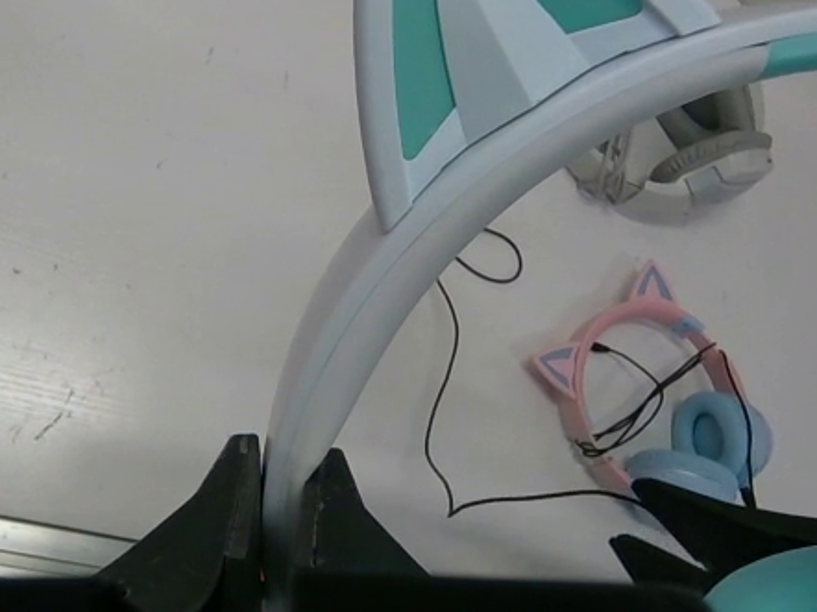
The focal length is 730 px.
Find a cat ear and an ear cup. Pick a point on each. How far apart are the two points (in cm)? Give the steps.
Cat ear: pixel (555, 363), depth ≈ 61.7 cm
Ear cup: pixel (695, 474), depth ≈ 60.1 cm
Offset in the image plane ≈ 14.6 cm
Depth offset = 61.7 − 60.1 = 1.6 cm
Distance = √(offset in the image plane² + depth offset²) = √(14.6² + 1.6²) = 14.7 cm
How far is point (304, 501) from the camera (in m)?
0.110
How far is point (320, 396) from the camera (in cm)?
11.7
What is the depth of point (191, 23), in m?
0.565
